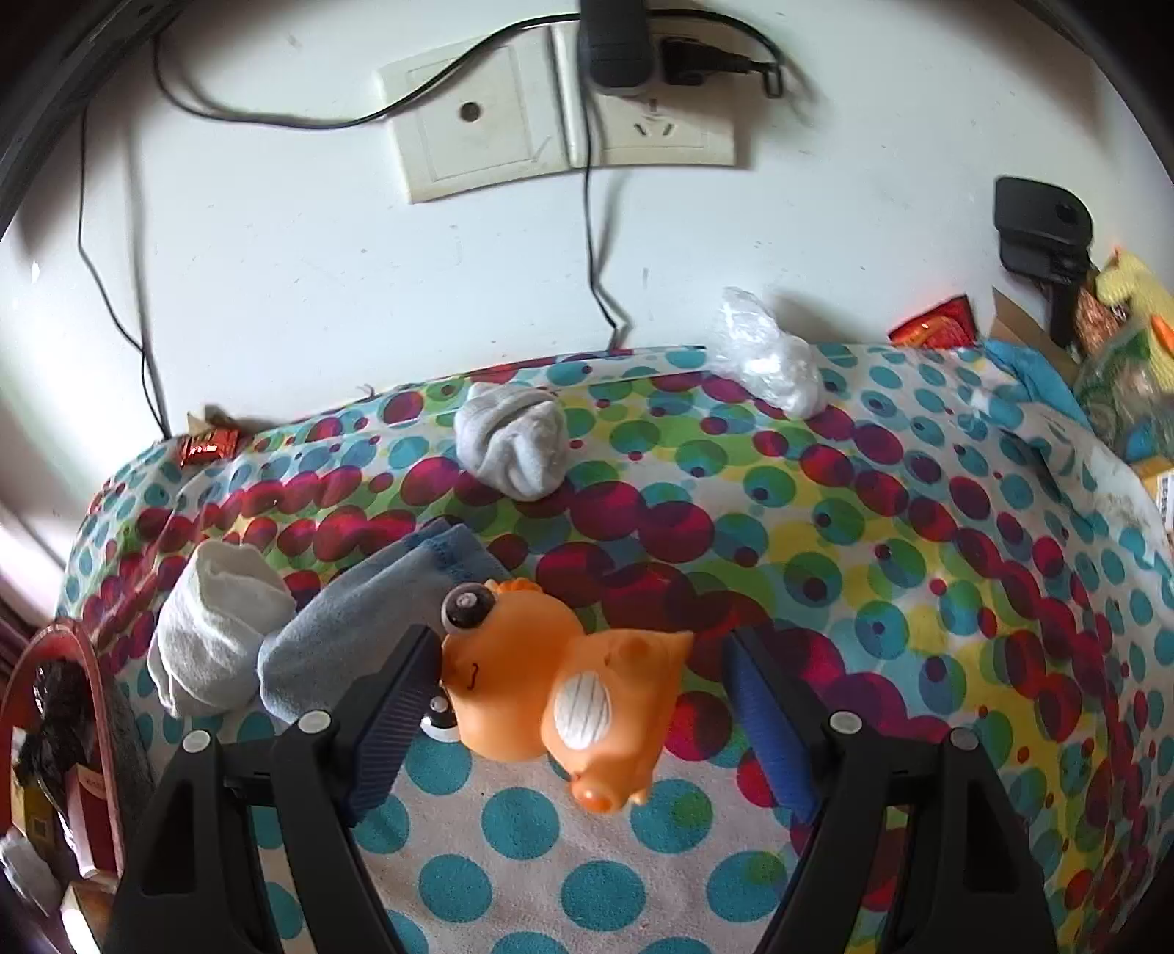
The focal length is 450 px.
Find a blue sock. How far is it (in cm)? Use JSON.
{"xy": [366, 609], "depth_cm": 13.1}
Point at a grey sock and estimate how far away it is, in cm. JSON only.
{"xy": [513, 436], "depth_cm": 17.9}
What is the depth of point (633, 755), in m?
0.090
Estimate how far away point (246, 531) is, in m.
0.208
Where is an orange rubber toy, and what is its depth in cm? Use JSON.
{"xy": [557, 682], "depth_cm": 10.3}
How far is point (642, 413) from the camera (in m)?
0.228
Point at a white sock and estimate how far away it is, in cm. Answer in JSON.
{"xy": [213, 624], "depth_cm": 11.7}
